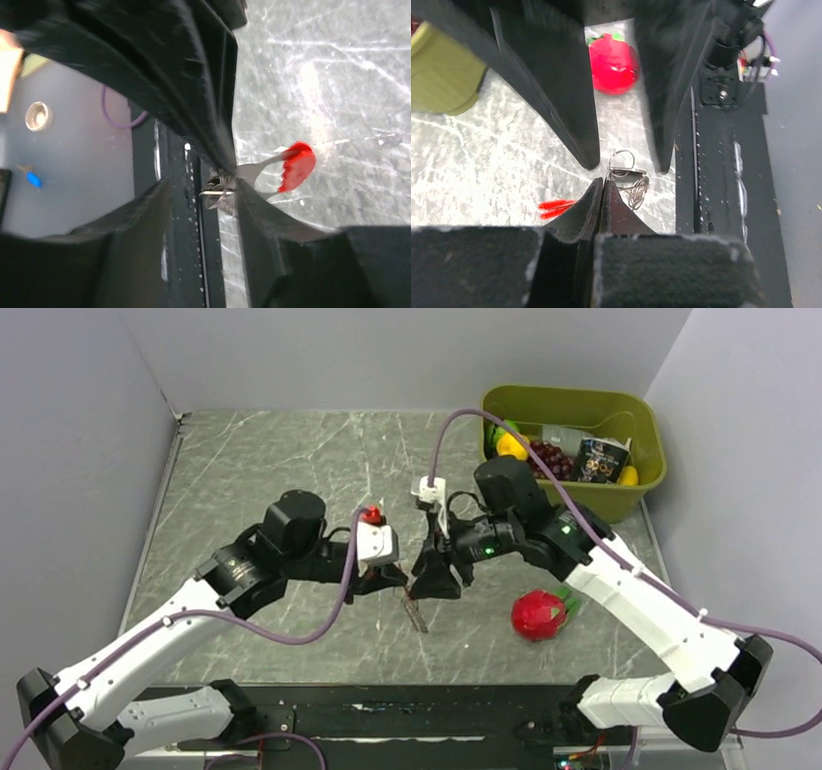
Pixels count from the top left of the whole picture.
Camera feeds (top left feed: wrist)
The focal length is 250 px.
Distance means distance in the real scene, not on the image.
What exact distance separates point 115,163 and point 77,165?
95mm

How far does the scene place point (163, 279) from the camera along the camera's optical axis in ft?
1.379

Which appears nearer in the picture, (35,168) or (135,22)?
(135,22)

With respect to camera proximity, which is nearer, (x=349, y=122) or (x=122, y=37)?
(x=122, y=37)

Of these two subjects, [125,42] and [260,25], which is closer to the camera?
[125,42]

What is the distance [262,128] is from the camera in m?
0.418

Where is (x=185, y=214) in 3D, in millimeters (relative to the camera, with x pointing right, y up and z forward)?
(-41, -107, 431)

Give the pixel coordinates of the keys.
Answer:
(292,169)

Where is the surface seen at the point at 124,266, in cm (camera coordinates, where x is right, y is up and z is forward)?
(-2.5, -3.3, 7.2)

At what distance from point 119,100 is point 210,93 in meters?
0.451

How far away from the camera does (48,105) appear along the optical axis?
0.570m

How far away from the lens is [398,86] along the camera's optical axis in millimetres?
368

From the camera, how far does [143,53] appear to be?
0.084 meters

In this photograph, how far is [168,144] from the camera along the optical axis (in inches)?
18.22

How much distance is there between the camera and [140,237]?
87 millimetres

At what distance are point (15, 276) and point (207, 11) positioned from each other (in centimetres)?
10.5

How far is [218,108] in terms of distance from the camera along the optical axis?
0.132 metres

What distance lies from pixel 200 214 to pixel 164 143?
0.471ft
